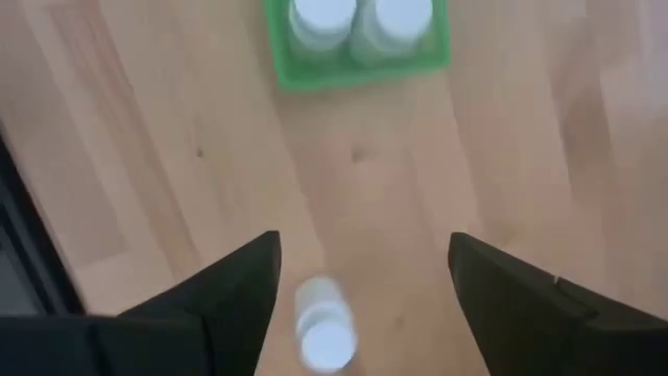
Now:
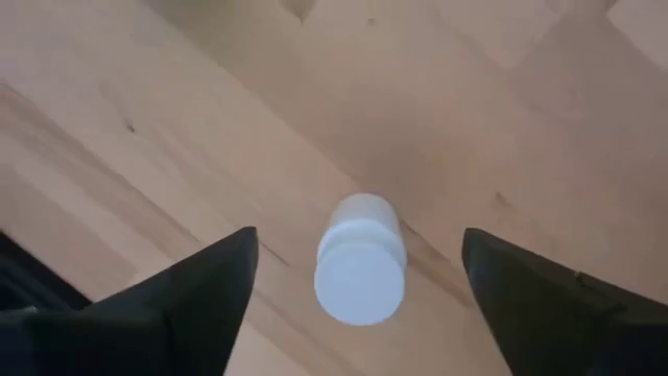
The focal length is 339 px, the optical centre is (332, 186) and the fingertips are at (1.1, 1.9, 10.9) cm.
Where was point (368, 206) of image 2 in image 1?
[332, 290]
